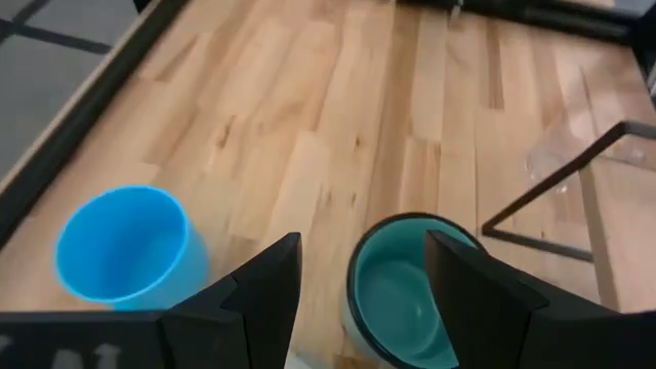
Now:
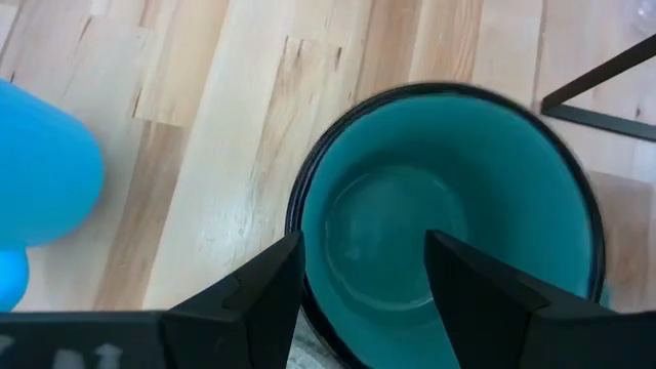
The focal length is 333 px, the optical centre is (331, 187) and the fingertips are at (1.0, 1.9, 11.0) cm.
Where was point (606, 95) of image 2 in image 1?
[521, 224]
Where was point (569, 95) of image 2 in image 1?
[497, 221]
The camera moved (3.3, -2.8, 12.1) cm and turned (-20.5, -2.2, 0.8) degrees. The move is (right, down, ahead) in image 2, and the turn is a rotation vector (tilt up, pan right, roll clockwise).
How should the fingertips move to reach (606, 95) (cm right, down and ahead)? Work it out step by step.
Same point in image 1: (521, 224)
Lens distortion: small
With the camera's turn undone = (521, 224) rotated by (20.5, 2.2, -0.8) degrees = (543, 99)
Disparity in x = 543 - 606 = -63 px
Pixels from centre = 543 - 331 = 212 px
Depth = (focal length × move right - pixels from centre × move ahead) / disparity = (333 × 3.3 - 212 × 12.1) / (-63) = (1098.9 - 2565.2) / (-63) = -1466.3 / (-63) = 23.3 cm
Right of the camera ≈ 19.5 cm
Down from the camera ≈ -6.5 cm
Offset = (right, down, depth) - fingertips = (19.5, -6.5, 23.3) - (1.0, 1.9, 11.0) = (18.5, -8.4, 12.3) cm
Between the fingers? no
